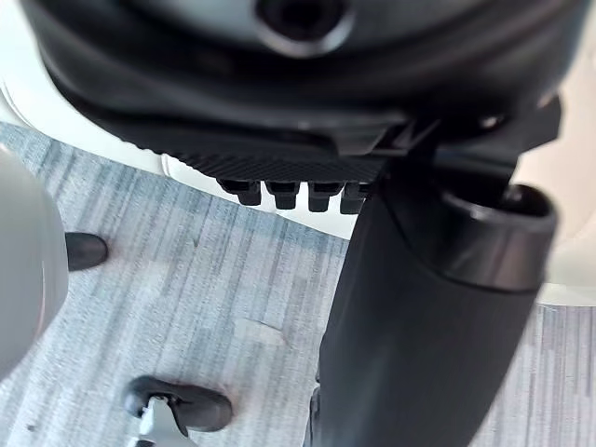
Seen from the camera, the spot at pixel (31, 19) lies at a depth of 3.9 cm.
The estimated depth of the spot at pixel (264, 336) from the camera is 57.0 cm.
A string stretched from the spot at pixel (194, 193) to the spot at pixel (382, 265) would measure 57.0 cm.
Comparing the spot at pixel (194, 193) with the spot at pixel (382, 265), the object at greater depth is the spot at pixel (194, 193).
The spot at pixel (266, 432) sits 55.0 cm from the camera.
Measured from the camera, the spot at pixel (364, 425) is 6.2 cm away.
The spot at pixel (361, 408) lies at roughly 6.1 cm from the camera.
